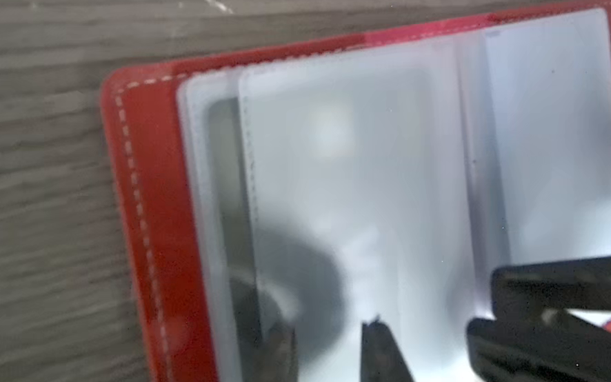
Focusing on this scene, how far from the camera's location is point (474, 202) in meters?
0.126

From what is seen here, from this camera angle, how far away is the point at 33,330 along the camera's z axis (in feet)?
0.320

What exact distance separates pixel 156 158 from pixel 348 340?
0.200 ft

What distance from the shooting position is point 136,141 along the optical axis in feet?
0.304

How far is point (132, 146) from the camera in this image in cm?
9.3

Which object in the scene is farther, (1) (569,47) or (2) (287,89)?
(1) (569,47)

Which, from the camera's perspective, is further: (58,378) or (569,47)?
(569,47)

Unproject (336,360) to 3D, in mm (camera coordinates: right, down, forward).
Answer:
(8, 36, 119)

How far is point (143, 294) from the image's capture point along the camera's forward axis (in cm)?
10.0

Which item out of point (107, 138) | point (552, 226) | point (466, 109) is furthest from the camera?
point (552, 226)

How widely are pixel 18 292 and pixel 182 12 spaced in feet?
0.194

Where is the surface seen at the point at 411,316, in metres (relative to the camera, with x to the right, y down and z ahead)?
(0.027, 0.028, 0.126)

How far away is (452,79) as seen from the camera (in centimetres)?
11.5

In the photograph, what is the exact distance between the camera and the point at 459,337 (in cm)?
13.4

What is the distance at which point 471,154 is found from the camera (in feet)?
0.401

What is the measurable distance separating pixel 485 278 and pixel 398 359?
56 millimetres

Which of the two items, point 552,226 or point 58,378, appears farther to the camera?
point 552,226

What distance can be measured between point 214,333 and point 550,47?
11.2 cm

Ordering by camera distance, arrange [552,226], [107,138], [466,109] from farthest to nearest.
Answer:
[552,226]
[466,109]
[107,138]

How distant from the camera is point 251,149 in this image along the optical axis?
10.0 centimetres

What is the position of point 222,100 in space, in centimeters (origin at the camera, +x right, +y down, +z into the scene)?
(-1.7, -1.8, 9.5)

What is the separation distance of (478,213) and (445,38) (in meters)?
0.045
